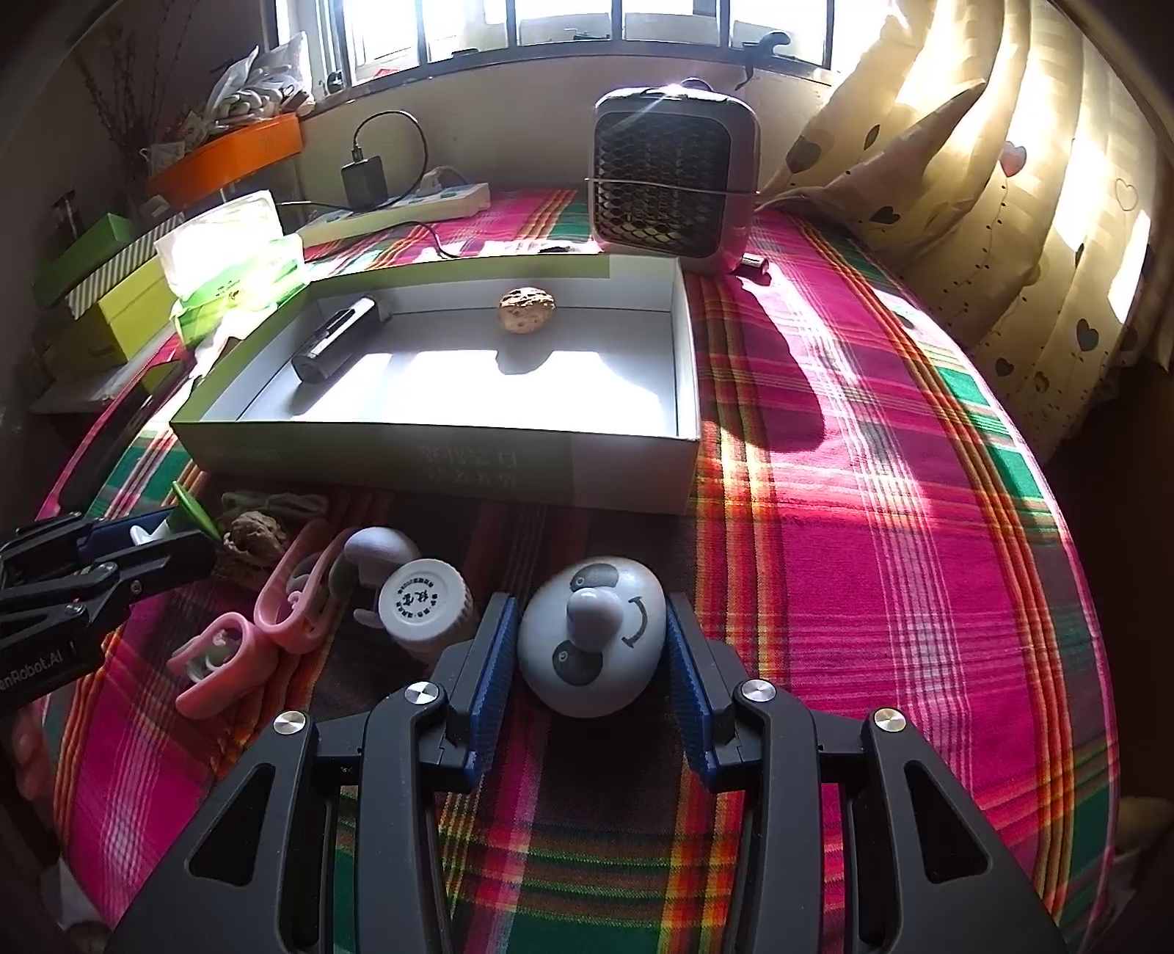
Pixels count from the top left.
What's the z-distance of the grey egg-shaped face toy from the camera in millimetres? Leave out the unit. 100
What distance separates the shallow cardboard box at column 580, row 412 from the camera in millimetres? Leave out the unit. 186
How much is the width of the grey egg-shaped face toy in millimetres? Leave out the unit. 36
